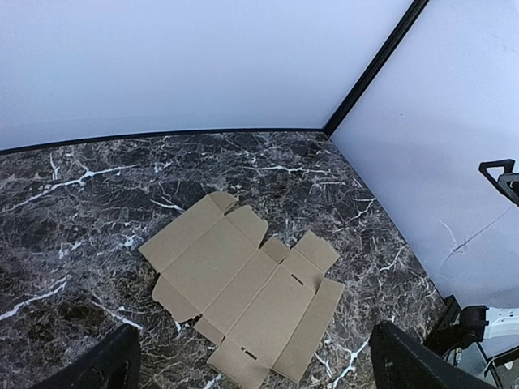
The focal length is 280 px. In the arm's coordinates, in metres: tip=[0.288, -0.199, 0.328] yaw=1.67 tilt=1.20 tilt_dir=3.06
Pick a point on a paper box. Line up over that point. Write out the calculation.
Paper box: pixel (263, 300)
Where the gripper would land: (160, 380)
Error right in the picture ≈ 0.157 m
Error up in the picture ≈ 0.152 m
Picture right, in the arm's axes = (cos(yaw), sin(yaw)) = (cos(1.67), sin(1.67)) = (-0.099, 0.995)
Picture up, in the arm's axes = (-sin(yaw), cos(yaw)) = (-0.995, -0.099)
Move = error right × picture right + error up × picture up = 0.157 × (-0.099, 0.995) + 0.152 × (-0.995, -0.099) = (-0.167, 0.141) m
Goal = tip + move = (0.288, -0.199) + (-0.167, 0.141) = (0.121, -0.058) m
Length of the move = √((-0.167)² + 0.141²) = 0.219 m
Lined up before the move (within 0.02 m)? 0.219 ≥ 0.02, so no
